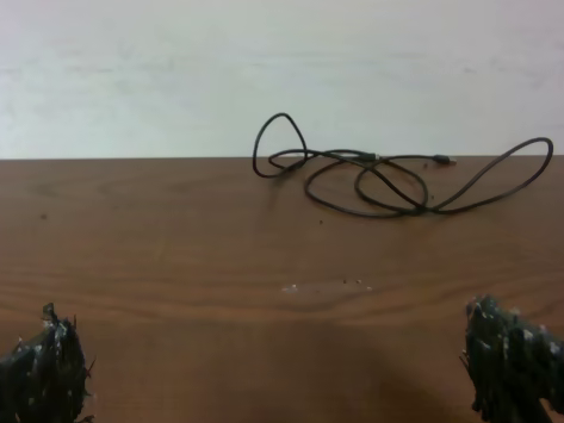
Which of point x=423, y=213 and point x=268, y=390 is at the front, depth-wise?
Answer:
Point x=268, y=390, I think.
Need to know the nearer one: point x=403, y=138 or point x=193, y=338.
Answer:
That would be point x=193, y=338.
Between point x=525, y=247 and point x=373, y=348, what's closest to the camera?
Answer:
That's point x=373, y=348.
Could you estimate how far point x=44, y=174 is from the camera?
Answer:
Somewhere near 567 millimeters.
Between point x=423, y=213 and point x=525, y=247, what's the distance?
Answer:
It comes to 106 millimeters.
